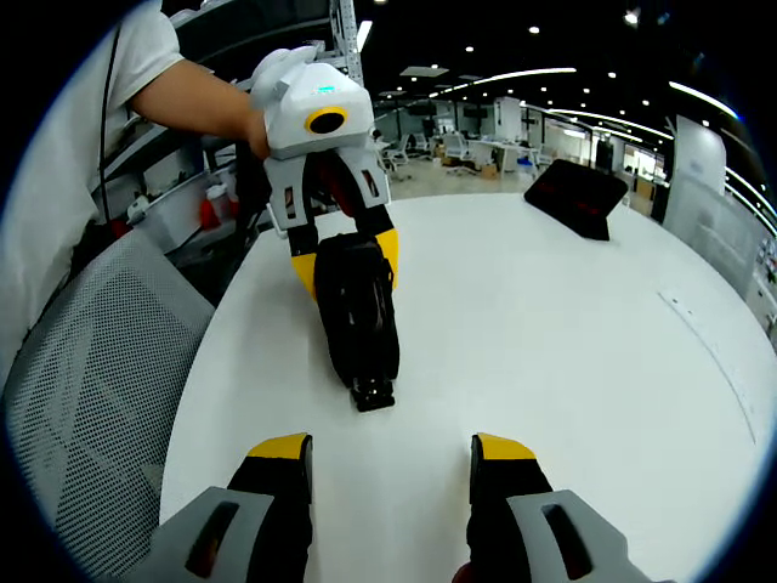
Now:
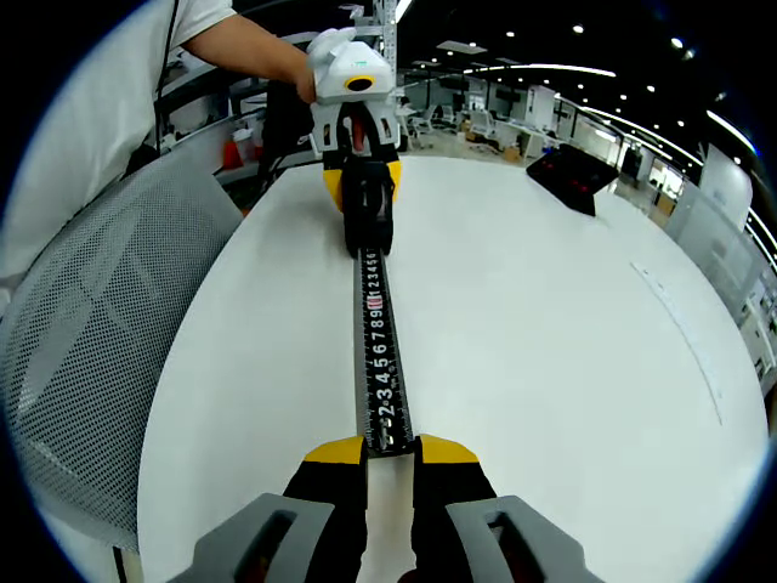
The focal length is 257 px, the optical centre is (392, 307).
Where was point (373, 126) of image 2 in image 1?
[353, 183]
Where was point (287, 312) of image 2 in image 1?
hidden
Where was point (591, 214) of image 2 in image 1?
[605, 239]
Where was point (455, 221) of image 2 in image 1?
[471, 292]
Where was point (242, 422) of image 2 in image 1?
out of view
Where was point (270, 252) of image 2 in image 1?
[248, 368]
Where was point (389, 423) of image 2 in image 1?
out of view
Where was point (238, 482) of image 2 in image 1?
out of view
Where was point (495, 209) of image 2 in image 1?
[511, 261]
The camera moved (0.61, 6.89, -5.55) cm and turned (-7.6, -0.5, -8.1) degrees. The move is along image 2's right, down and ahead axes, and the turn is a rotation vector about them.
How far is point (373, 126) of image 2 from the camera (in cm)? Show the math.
Match in image 1: (353, 183)
Lens distortion: too large to triangulate
Depth ≈ 22.4 cm
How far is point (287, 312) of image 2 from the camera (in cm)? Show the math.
Match in image 1: hidden, so can't triangulate
Depth ≈ 18.6 cm
